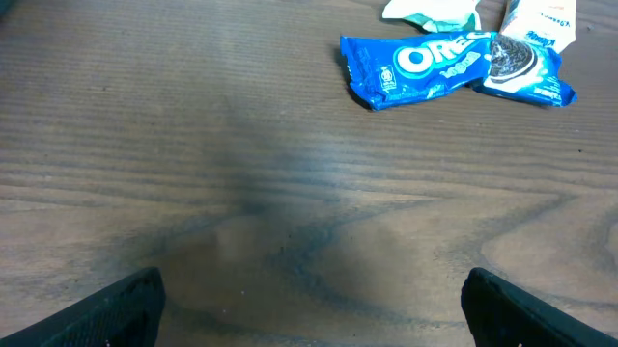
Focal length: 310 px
How far should you strafe to line up with the blue pack at x=408, y=70? A rough figure will do. Write numbers in words.
Right by sixty-eight millimetres
How far is the blue pack at x=408, y=70 displaced vertically from the end effector's aim, in the end effector frame? A rough figure will do. Write numbers in words.
Up by forty-one millimetres
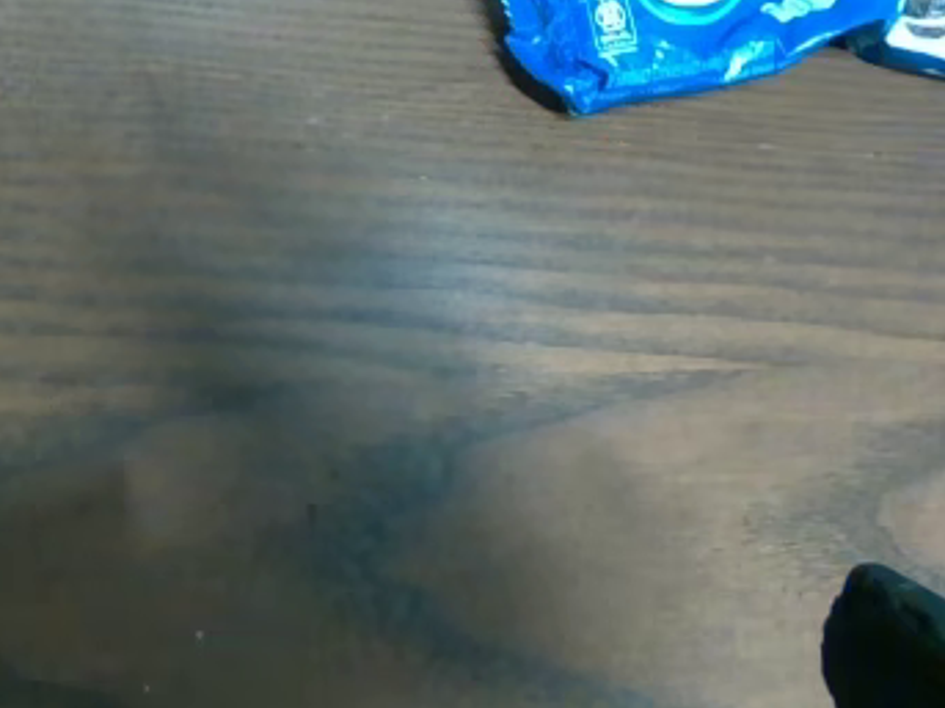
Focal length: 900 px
How far should you strafe to line up with the blue pack at x=673, y=1? A rough figure will do. Write numbers in words.
Right by sixty-eight millimetres
How far is the blue pack at x=673, y=1 displaced vertically from the end effector's aim, in the end effector frame? A rough figure will do. Write numbers in words.
Up by forty-one millimetres
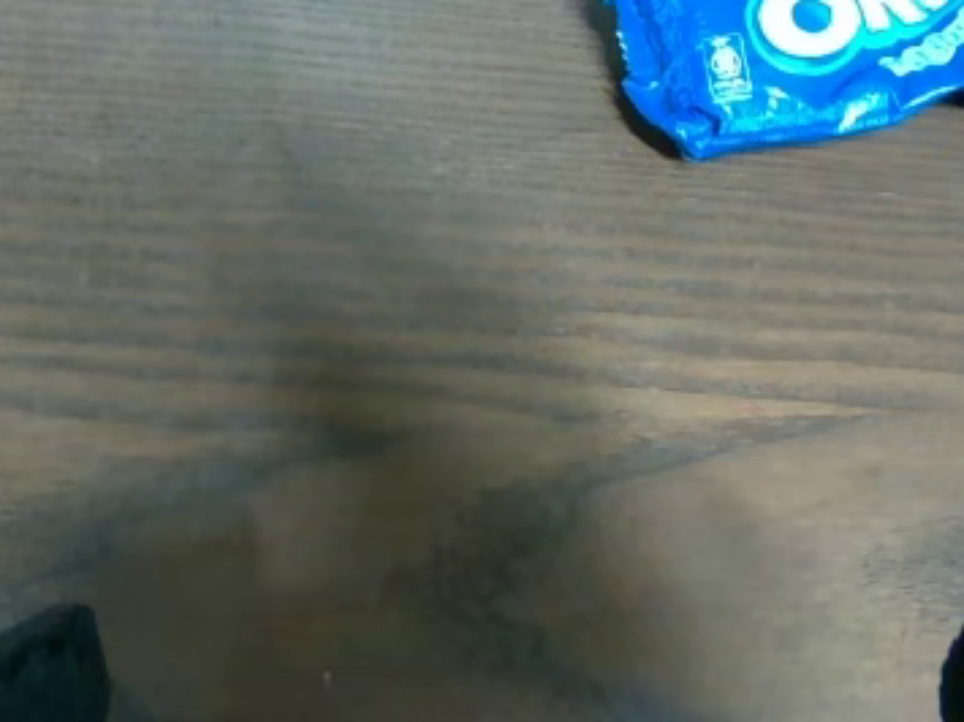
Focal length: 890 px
How far should you strafe to line up with the blue pack at x=780, y=52? A rough figure will do. Write numbers in words.
Right by sixty-five millimetres
How far is the blue pack at x=780, y=52 displaced vertically from the end effector's aim, in the end effector frame? A rough figure will do. Write numbers in words.
Up by forty-one millimetres
